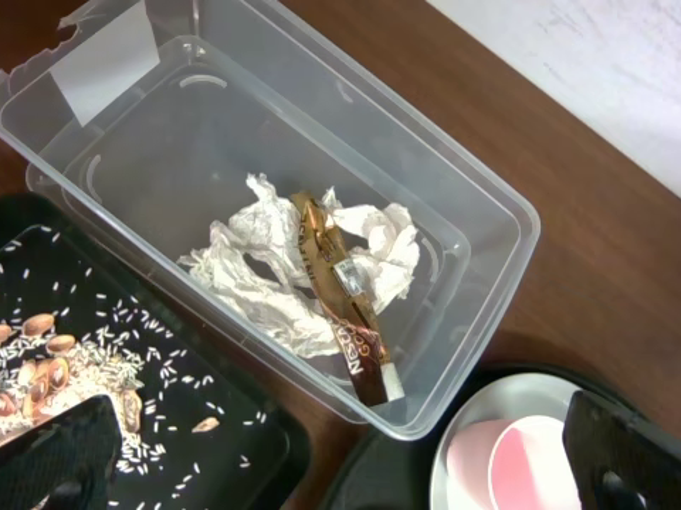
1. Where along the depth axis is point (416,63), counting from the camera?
0.469 m.
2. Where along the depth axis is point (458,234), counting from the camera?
0.403 m.
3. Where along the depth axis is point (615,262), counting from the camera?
0.458 m.
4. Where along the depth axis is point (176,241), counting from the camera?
0.355 m.
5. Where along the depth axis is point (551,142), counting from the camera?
0.481 m.
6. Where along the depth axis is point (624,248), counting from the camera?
0.465 m.
